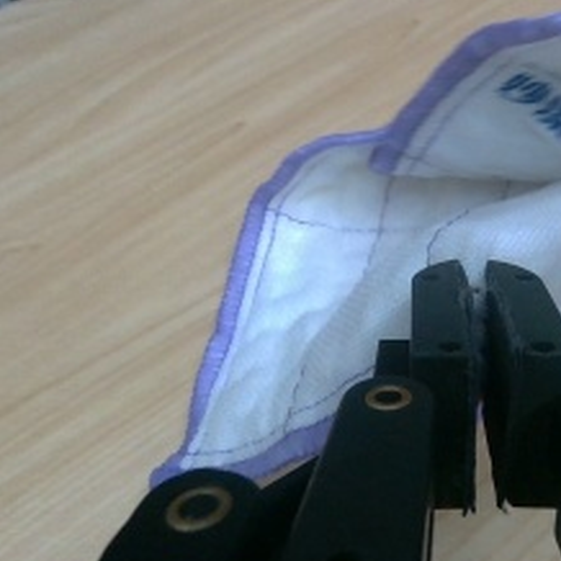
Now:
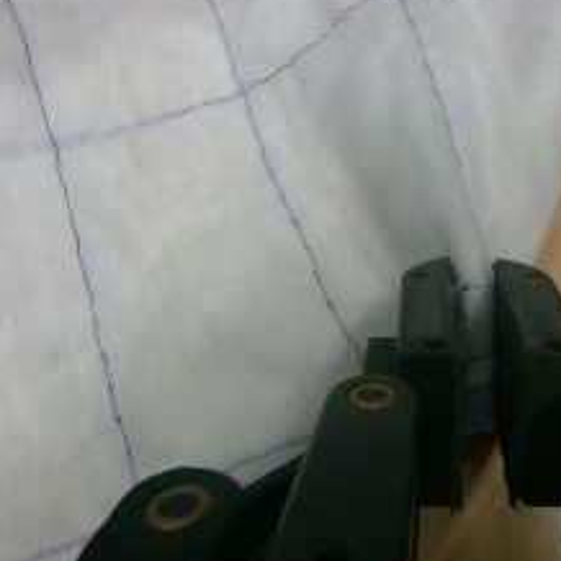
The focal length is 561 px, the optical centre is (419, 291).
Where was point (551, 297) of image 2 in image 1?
on the gripper
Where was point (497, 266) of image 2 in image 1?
on the gripper
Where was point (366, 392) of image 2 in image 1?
on the gripper
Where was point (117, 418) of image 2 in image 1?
out of view
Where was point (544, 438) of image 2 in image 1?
on the gripper
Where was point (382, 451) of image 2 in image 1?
on the gripper
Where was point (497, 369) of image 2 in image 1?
on the gripper
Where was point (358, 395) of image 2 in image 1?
on the gripper
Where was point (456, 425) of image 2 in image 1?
on the gripper
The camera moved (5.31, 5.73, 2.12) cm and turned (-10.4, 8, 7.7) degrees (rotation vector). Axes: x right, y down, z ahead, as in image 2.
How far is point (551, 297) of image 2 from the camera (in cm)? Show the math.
In image 1: it moves with the camera, so can't triangulate
Estimated depth ≈ 8.7 cm
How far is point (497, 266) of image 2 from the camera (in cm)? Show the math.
In image 1: it moves with the camera, so can't triangulate
Estimated depth ≈ 9.8 cm
